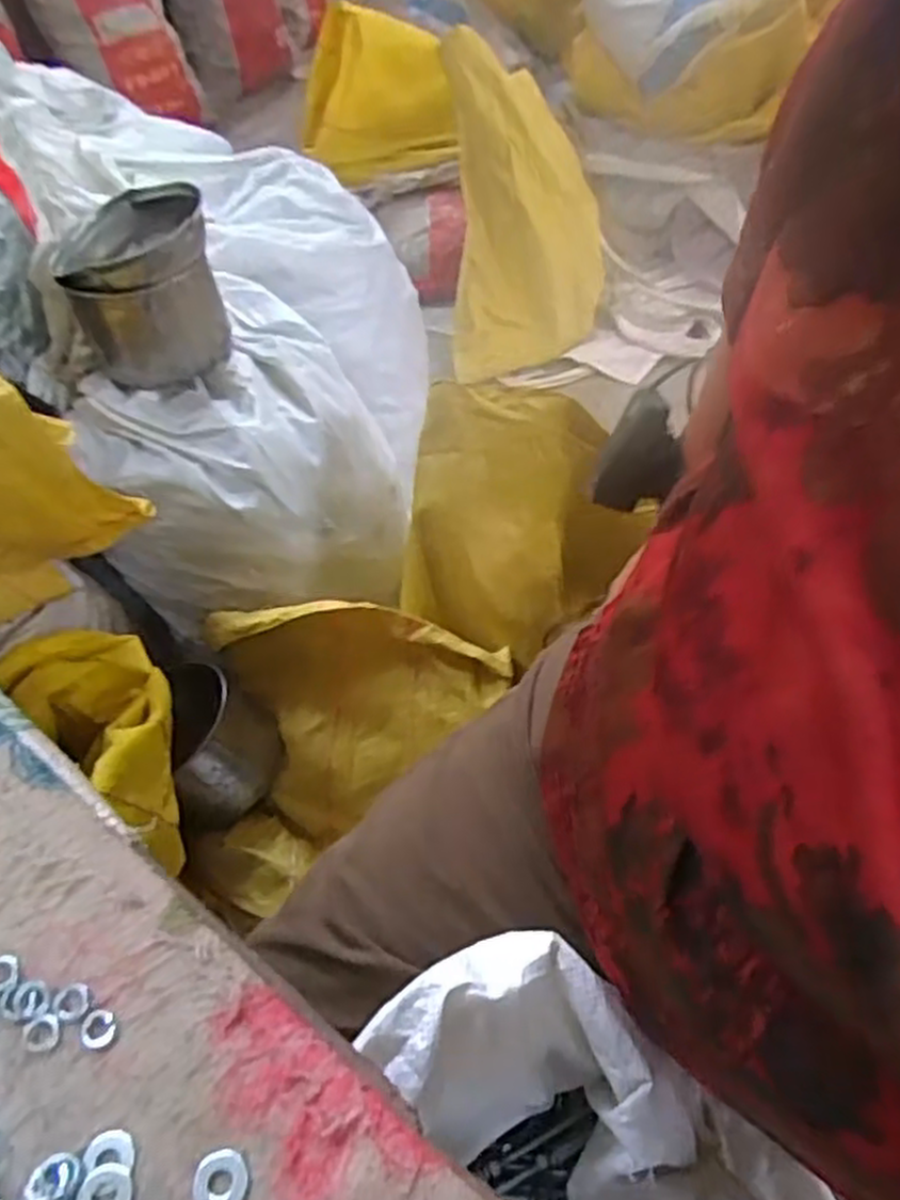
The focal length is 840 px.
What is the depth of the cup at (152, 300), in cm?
80.2
